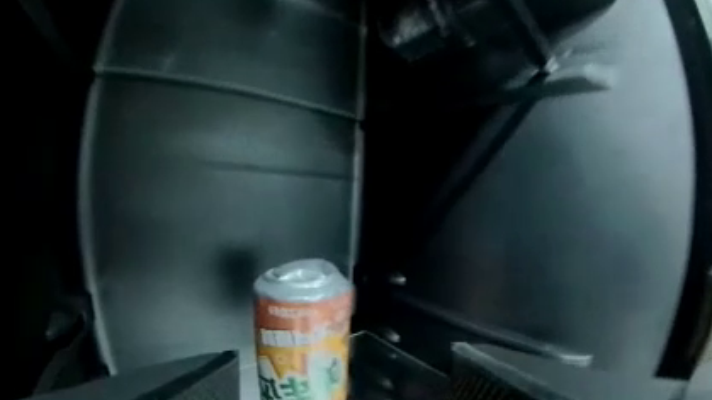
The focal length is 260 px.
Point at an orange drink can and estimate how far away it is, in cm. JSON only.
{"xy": [305, 348], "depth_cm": 13.0}
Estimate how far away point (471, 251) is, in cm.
19.4
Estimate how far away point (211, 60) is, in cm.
16.9
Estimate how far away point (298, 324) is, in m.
0.130
